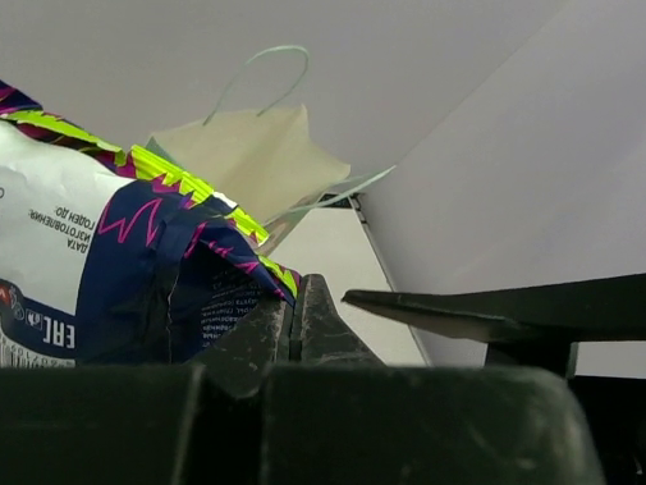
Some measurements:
please estimate depth for the spot at [365, 205]
Answer in inches. Digits only.
40.7
Can you tell how far the paper bag at [252, 159] is from the camera? Answer in inches. Digits only.
20.0
What is the depth value of the spot at [14, 132]? Answer in inches. Digits only.
5.1
